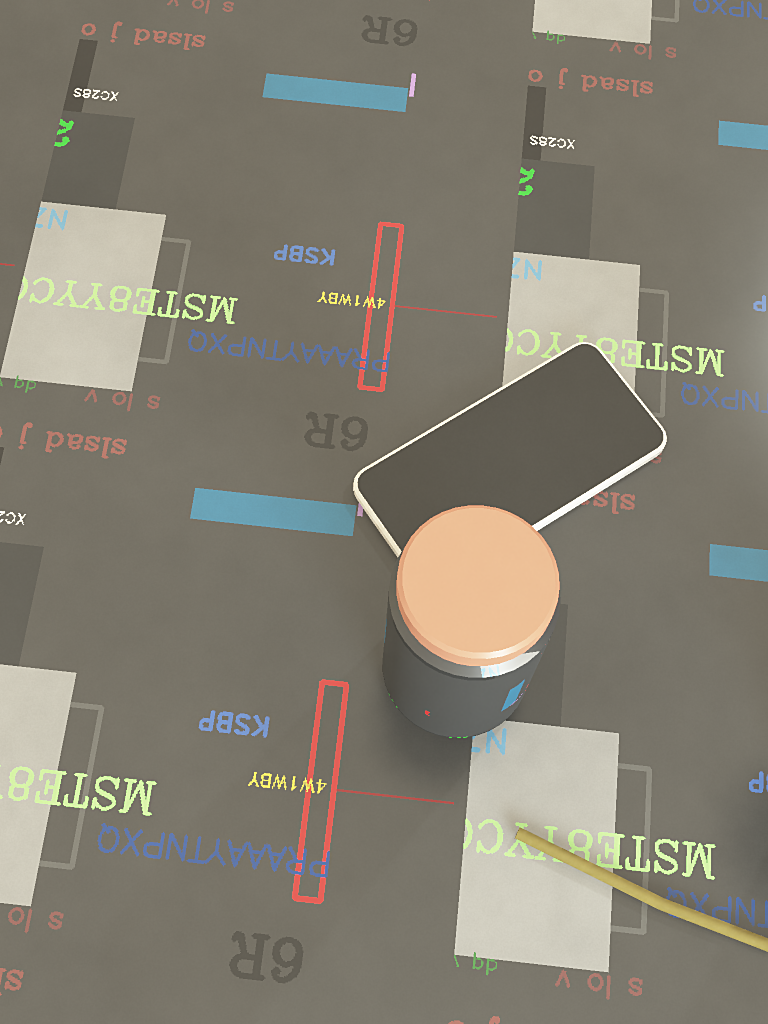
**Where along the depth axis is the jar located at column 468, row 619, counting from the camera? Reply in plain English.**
The camera is 57.8 cm from the jar located at column 468, row 619.

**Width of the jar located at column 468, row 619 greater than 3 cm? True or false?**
true

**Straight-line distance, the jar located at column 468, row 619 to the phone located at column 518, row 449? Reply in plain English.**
Around 19.1 cm.

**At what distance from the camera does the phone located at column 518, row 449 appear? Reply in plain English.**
Roughly 74.9 cm from the viewpoint.

